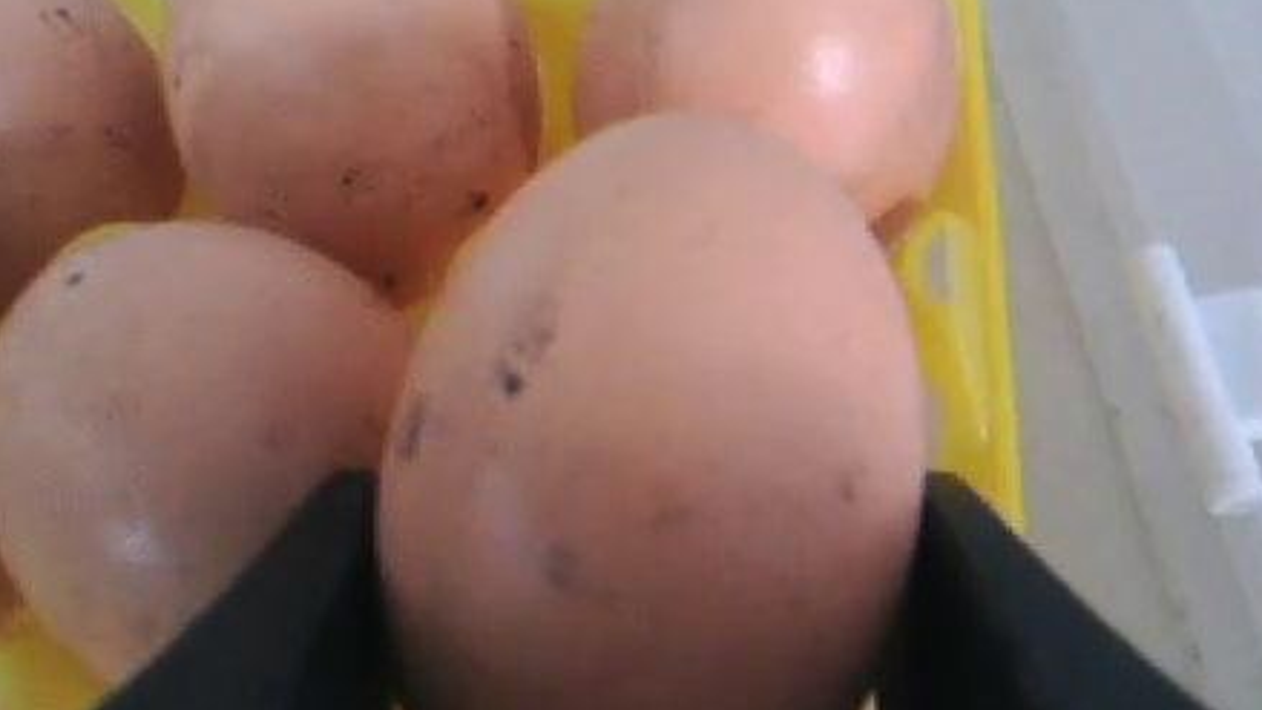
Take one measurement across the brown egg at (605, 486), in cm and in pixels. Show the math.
Real size ≈ 3.6 cm
Opposite edges: (396, 428), (902, 569)
Size in pixels = √((902 - 396)² + (569 - 428)²) = 525 px
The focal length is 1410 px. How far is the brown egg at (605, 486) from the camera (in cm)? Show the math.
Depth = focal length × real size / size in pixels = 1410 × 3.6 / 525 = 9.7 cm
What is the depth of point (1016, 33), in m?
0.221
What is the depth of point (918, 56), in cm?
14.0
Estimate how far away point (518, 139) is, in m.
0.158
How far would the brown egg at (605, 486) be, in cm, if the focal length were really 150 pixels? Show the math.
Depth = focal length × real size / size in pixels = 150 × 3.6 / 525 = 1.0 cm
